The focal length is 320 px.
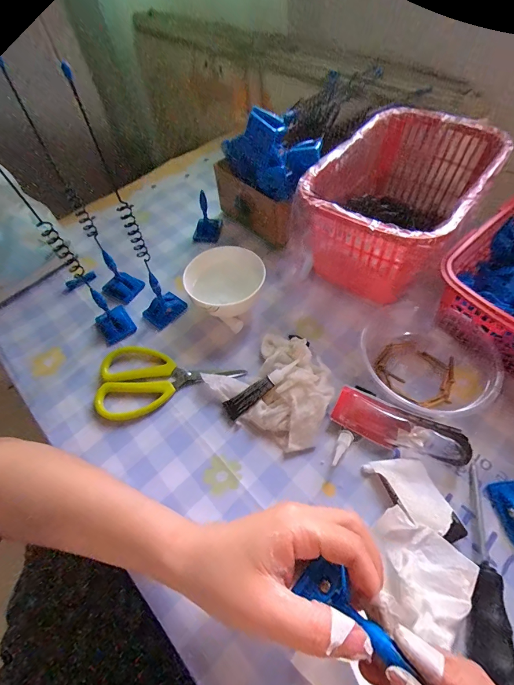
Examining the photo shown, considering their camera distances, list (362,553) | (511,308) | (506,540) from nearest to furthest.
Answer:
(362,553)
(506,540)
(511,308)

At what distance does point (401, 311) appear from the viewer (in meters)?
0.344

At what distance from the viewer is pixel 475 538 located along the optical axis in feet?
0.805

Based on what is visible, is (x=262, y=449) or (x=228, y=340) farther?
(x=228, y=340)

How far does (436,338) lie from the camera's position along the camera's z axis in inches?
13.38

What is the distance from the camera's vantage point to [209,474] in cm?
28.4

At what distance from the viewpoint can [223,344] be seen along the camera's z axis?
359 millimetres

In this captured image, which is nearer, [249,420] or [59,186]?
[249,420]

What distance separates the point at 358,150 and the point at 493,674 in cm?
46.1

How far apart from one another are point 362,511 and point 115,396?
251mm

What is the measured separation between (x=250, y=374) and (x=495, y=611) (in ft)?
0.817

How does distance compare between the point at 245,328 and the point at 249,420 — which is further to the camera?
the point at 245,328

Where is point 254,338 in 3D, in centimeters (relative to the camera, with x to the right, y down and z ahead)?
(-0.2, -0.5, 35.8)

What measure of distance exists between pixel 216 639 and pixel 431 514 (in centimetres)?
18.1

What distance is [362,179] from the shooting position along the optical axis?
415mm

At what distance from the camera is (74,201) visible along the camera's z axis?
1.482 ft

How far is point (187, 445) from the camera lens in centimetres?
29.9

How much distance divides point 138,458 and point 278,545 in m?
0.172

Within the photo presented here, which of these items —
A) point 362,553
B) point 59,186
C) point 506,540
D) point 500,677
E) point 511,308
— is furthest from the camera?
point 59,186

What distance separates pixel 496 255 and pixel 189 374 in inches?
14.25

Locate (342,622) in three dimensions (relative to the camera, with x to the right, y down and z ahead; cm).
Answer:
(4.1, 13.5, 15.6)

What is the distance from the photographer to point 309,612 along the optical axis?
0.518 ft

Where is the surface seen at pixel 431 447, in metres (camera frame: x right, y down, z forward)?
(0.150, 0.091, 0.279)
